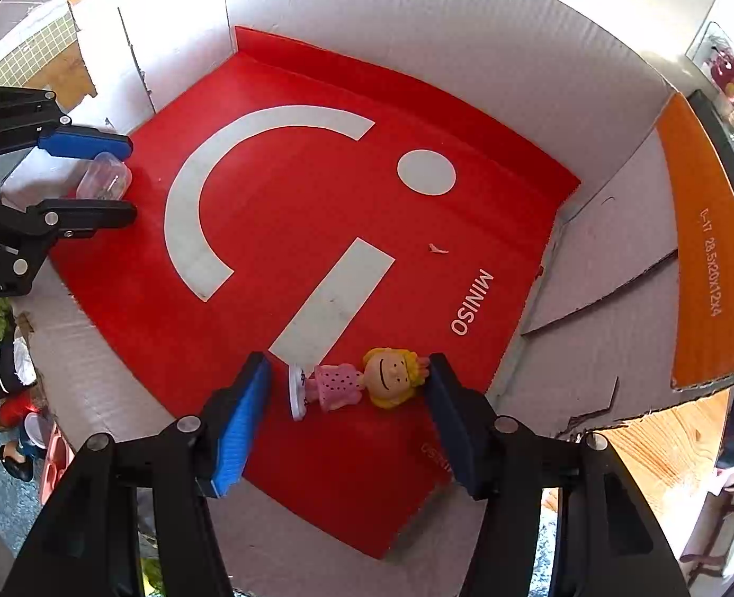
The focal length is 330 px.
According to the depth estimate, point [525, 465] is 0.062 m from the camera.
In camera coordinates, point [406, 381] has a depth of 0.114 m.
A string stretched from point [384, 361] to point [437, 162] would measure 0.112 m.
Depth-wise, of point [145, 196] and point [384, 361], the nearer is point [384, 361].
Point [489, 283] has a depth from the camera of 0.146 m.
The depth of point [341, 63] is 0.161 m.
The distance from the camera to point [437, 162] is 0.164 m.
